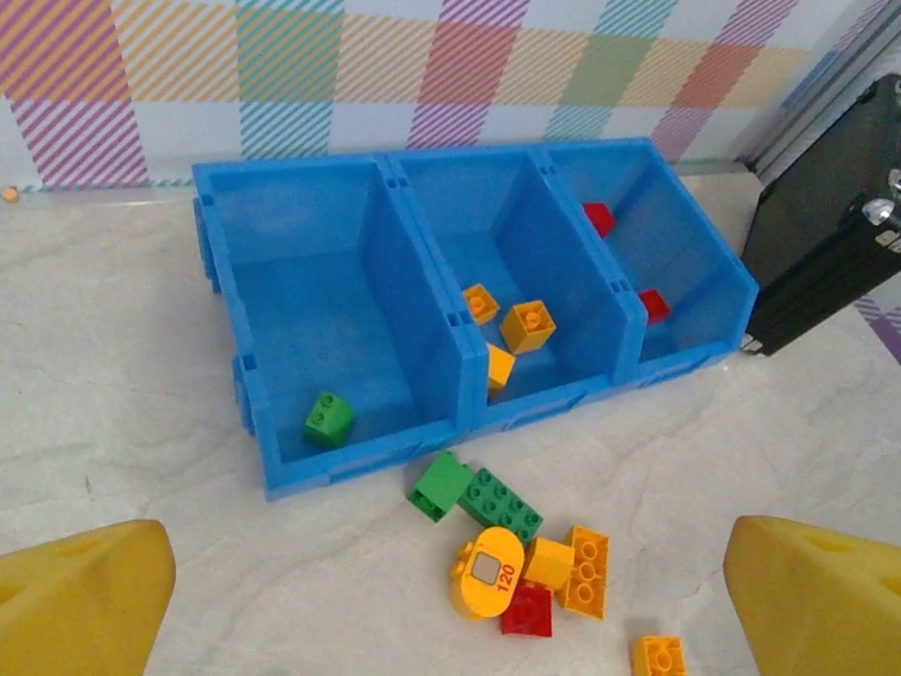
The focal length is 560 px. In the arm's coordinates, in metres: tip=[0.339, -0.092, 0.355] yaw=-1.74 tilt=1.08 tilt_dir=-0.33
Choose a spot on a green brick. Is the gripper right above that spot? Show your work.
Green brick: at (486, 500)
Spot straight below the gripper: (304, 673)
Error right in the picture ≈ 0.123 m
Error up in the picture ≈ 0.117 m
Picture right, in the arm's axes = (cos(yaw), sin(yaw)) = (cos(-1.74), sin(-1.74)) = (-0.168, -0.986)
Picture up, in the arm's axes = (-sin(yaw), cos(yaw)) = (0.986, -0.168)
Move = error right · picture right + error up · picture up = 0.123 · (-0.168, -0.986) + 0.117 · (0.986, -0.168) = (0.095, -0.141) m
New position = tip + move = (0.339, -0.092) + (0.095, -0.141) = (0.434, -0.233) m
Distance to move = √(0.095² + (-0.141)²) = 0.170 m
Lined up (within 0.02 m)? 0.170 ≥ 0.02, so no
